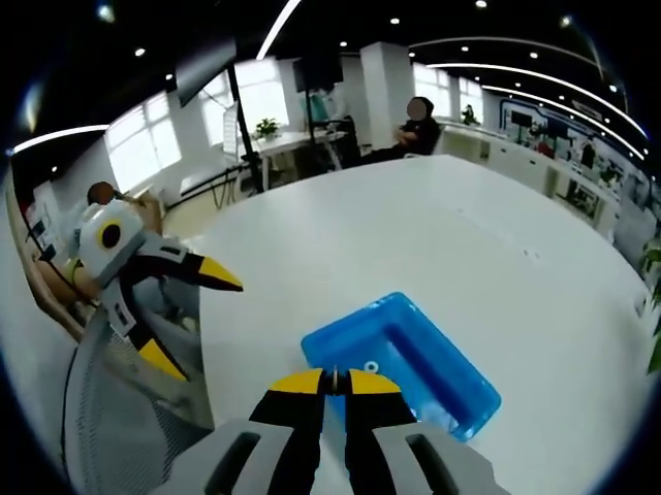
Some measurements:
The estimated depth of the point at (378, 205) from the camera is 51.1 centimetres.
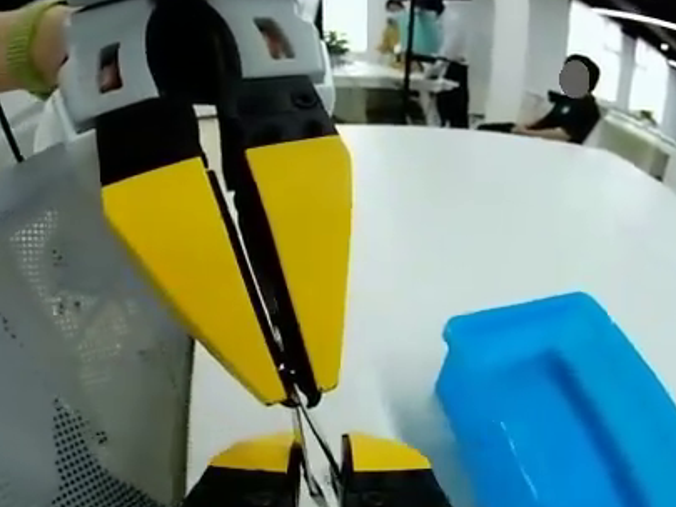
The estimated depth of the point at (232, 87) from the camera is 7.1 centimetres.
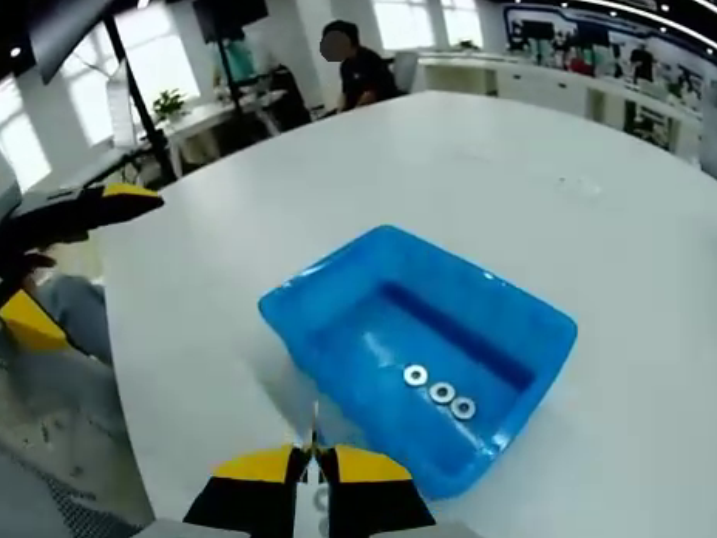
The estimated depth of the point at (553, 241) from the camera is 29.9 centimetres.
